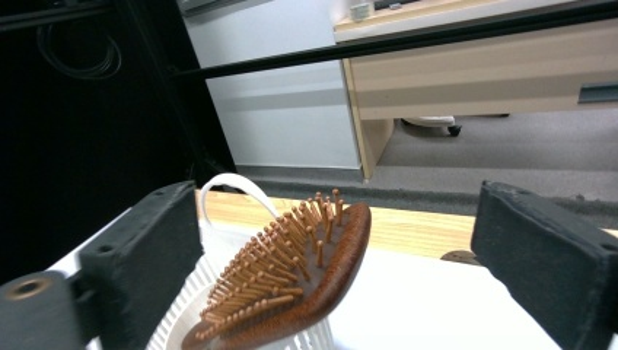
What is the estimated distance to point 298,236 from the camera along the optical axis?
0.162m

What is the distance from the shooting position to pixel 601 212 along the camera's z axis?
108.4cm

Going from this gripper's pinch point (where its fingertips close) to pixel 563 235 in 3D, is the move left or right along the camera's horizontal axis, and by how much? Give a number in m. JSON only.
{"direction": "right", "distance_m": 0.044}

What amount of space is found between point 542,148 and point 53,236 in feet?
6.927

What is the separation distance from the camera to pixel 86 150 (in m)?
1.268

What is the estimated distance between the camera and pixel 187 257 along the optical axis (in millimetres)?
88

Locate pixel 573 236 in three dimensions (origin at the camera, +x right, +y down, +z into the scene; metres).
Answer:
(0.054, 0.013, 0.064)

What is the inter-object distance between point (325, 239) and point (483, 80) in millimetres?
1226

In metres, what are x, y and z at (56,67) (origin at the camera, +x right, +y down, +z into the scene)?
(-0.927, -0.394, 1.156)

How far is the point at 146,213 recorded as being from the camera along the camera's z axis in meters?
0.077

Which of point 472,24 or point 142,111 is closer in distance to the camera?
point 472,24

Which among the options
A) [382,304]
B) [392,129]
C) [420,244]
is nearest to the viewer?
[382,304]

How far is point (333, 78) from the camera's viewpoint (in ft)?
4.489

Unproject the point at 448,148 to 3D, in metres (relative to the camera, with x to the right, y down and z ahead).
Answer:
(0.733, -0.141, 1.656)

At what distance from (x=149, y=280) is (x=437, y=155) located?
67.01 inches

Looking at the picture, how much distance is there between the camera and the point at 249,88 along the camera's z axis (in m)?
1.573

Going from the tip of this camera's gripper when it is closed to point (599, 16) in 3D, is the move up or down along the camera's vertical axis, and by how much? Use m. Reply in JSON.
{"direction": "up", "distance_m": 0.350}

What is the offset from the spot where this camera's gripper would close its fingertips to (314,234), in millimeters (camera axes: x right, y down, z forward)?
(-6, 23, 48)

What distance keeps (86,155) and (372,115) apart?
120.6 centimetres

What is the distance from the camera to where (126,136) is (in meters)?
1.379

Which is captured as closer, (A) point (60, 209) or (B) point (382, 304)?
(B) point (382, 304)

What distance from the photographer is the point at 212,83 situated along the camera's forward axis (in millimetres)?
1645

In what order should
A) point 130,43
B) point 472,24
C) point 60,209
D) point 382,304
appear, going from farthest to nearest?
point 130,43 > point 60,209 > point 472,24 > point 382,304

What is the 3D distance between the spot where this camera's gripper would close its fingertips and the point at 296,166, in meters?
1.624

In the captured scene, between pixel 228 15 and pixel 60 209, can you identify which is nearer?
pixel 60 209

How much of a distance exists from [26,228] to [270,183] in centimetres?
102.6

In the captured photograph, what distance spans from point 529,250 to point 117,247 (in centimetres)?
9.2
